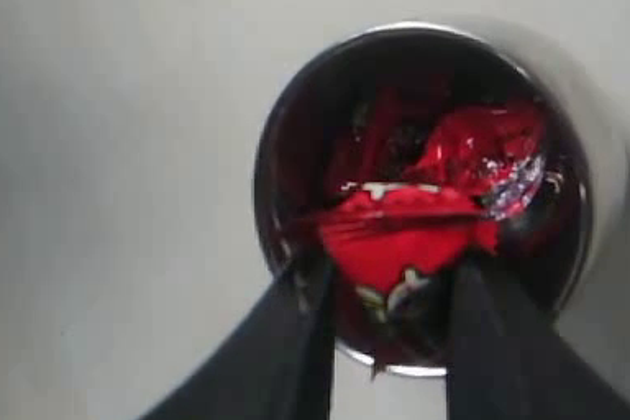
Operator: How much does the wrist need to advance for the fingertips to be even with the small rounded shiny steel cup seen at <506, 53>? Tell me briefly.
Robot: Looks like 3.5 cm.
Operator: Should the TCP slide left or right to align with the small rounded shiny steel cup seen at <506, 53>? Tell me briefly.
Robot: Right!
